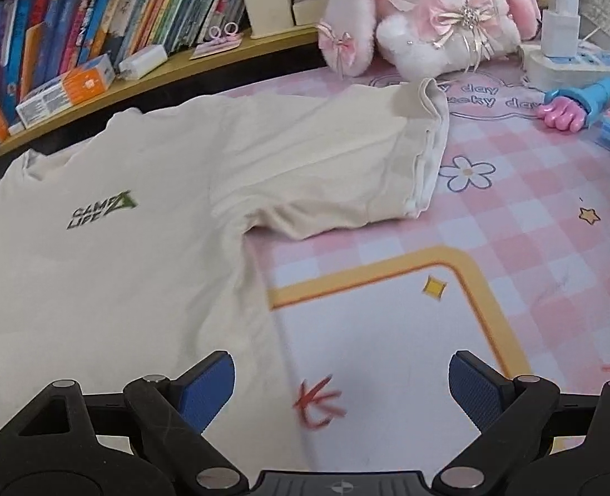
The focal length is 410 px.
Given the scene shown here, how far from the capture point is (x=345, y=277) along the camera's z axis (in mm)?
241

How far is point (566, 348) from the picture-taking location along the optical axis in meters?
0.178

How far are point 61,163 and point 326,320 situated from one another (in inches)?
15.76

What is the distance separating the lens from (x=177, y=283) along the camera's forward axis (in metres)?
0.265

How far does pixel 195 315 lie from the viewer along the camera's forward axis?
9.52 inches

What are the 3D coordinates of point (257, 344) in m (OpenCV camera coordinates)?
(-0.026, 0.052, 0.219)

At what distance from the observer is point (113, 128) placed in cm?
43.4

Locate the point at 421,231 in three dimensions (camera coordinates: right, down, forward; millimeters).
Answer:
(73, -10, 252)

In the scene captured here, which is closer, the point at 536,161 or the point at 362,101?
the point at 536,161

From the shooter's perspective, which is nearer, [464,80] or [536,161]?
[536,161]

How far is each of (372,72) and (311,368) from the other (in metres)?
0.336

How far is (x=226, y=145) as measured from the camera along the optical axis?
368 mm

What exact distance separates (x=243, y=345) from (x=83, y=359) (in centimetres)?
11.4

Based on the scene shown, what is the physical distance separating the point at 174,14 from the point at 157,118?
165 mm

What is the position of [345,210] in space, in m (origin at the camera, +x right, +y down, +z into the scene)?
(0.027, -0.025, 0.274)

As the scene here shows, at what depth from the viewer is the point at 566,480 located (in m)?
0.047

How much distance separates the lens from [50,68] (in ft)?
1.581

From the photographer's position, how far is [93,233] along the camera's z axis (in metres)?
0.327

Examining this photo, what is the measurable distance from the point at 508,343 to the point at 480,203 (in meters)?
0.106

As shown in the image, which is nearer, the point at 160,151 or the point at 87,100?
the point at 160,151

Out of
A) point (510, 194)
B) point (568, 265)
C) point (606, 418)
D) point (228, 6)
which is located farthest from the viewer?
point (228, 6)

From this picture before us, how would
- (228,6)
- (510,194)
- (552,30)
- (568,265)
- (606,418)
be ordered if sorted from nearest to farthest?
1. (606,418)
2. (568,265)
3. (510,194)
4. (552,30)
5. (228,6)

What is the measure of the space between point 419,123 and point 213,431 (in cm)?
27.3
